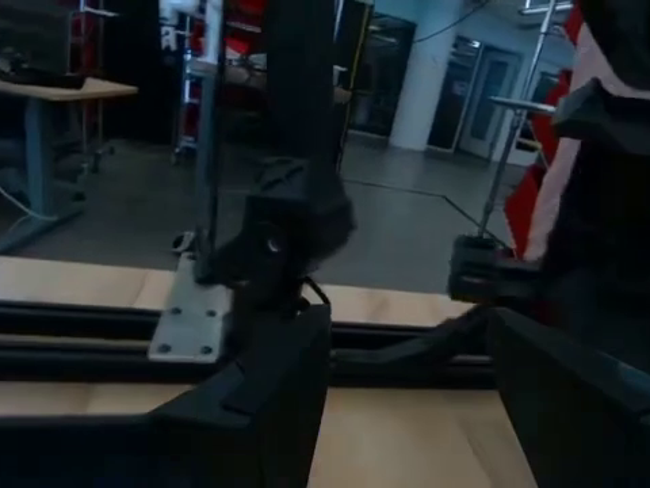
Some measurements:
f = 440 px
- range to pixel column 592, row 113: 21 cm
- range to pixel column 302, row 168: 31 cm
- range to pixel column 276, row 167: 31 cm
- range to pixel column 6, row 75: 195 cm
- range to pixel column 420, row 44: 493 cm
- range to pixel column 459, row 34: 485 cm
